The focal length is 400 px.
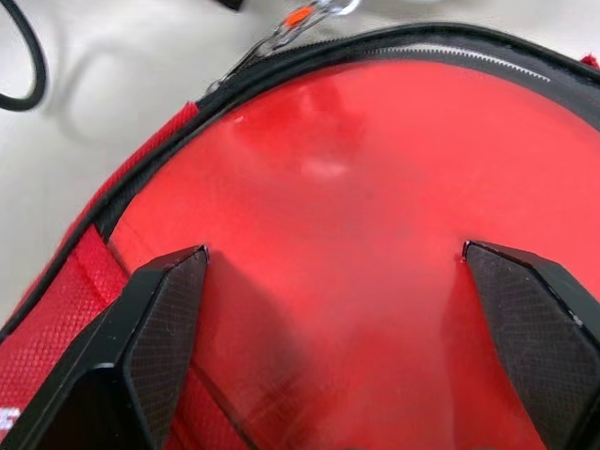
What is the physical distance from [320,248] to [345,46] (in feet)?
0.24

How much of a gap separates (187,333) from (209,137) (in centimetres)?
6.1

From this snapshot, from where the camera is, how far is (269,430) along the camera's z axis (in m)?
0.09

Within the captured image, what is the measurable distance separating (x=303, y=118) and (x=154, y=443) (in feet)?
0.30

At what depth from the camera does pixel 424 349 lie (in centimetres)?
9.4

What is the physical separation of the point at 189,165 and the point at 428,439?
0.09 m

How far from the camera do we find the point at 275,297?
3.87 inches

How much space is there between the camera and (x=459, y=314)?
0.319 feet

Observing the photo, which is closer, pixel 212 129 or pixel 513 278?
pixel 513 278

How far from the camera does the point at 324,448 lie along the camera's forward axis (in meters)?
0.08

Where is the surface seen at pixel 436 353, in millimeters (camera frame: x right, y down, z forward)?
(33, 31, 93)

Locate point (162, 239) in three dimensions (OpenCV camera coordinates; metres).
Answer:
(-0.037, 0.004, 0.105)

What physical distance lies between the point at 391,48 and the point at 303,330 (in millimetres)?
101

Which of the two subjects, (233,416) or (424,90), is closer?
(233,416)

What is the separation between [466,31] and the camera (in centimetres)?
13.9

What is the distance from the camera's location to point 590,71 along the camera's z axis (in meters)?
0.13

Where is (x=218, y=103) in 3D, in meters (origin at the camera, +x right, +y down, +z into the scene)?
(-0.026, -0.038, 0.123)

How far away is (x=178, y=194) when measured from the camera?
0.11 m

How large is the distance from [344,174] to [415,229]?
25 mm

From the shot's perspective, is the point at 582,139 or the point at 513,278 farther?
the point at 582,139

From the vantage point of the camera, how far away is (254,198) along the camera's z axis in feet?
0.36
